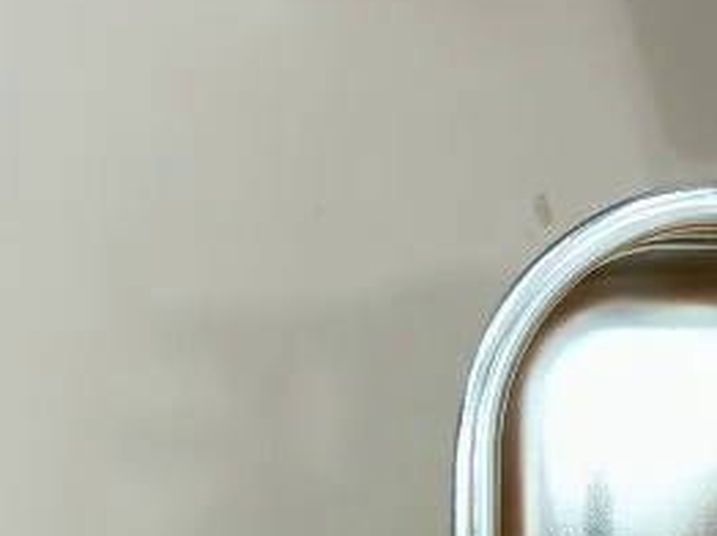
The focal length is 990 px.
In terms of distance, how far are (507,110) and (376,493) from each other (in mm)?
128

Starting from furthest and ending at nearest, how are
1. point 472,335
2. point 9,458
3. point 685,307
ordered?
point 9,458 > point 472,335 > point 685,307

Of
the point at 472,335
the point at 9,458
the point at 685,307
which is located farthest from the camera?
the point at 9,458

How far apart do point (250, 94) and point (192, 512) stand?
0.138 m

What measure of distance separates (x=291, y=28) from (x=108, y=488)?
16.3 cm

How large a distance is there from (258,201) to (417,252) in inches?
2.16

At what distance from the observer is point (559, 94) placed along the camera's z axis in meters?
0.311

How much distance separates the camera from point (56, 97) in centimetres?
34.0

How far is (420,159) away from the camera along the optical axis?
0.316m

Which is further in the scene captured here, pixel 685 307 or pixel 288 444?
pixel 288 444

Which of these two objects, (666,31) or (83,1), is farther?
(83,1)

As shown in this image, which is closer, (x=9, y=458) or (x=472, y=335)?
(x=472, y=335)

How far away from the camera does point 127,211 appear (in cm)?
33.0

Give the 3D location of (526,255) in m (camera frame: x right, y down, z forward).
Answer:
(0.052, -0.004, 0.307)

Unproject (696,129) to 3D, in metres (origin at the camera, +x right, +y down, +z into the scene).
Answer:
(0.106, -0.046, 0.303)

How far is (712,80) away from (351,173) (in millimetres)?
120

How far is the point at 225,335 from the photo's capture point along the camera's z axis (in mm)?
320

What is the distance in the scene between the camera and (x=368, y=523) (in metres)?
0.305

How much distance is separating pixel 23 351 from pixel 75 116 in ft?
0.269

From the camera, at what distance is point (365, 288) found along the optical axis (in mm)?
314

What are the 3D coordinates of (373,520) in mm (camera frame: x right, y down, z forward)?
(4, 79, 305)

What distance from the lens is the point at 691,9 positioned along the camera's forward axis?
0.308m

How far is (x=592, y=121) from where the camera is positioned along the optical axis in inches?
12.15
